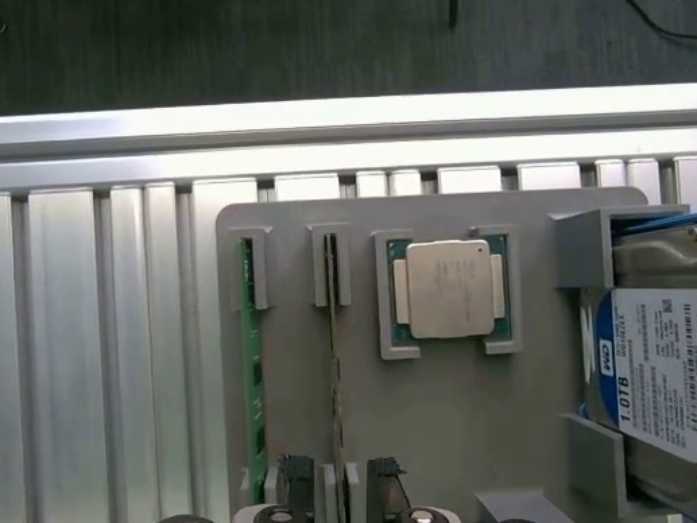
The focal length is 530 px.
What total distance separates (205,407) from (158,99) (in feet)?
3.178

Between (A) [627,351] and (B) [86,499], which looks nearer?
(A) [627,351]

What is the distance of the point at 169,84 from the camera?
1073 mm

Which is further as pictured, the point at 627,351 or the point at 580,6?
the point at 580,6

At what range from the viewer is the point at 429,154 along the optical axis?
0.869 ft

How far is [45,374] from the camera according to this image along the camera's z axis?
0.795 feet

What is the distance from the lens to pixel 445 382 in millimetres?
250

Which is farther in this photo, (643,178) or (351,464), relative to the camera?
(643,178)

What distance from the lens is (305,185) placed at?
0.258 meters

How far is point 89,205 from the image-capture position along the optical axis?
24.9 cm

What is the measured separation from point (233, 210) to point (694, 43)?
4.373ft

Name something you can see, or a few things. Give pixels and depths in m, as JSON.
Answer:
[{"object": "ram", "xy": [336, 378], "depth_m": 0.240}, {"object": "processor", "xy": [449, 290], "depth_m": 0.239}, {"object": "blue-labelled hard drive", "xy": [680, 378], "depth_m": 0.189}, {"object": "grey parts holder", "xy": [464, 418], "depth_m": 0.250}]

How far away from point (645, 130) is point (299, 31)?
37.89 inches

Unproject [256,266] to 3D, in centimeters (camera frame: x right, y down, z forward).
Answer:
(-3.9, 0.2, 22.4)

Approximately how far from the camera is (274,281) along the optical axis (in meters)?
0.246

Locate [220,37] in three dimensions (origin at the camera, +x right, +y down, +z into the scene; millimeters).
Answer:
(-266, -465, 1093)

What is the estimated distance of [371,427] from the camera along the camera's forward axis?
0.805ft

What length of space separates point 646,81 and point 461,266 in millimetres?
1186
